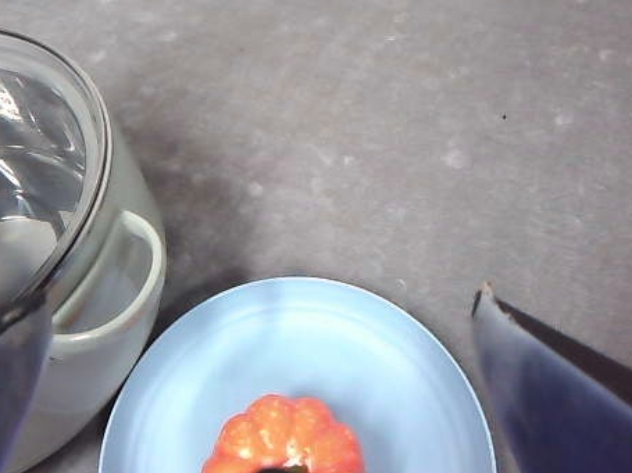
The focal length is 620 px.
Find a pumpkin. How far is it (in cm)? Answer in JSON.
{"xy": [286, 454], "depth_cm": 28.6}
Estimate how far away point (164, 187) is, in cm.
45.8
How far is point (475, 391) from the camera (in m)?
0.35
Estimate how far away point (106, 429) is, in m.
0.36
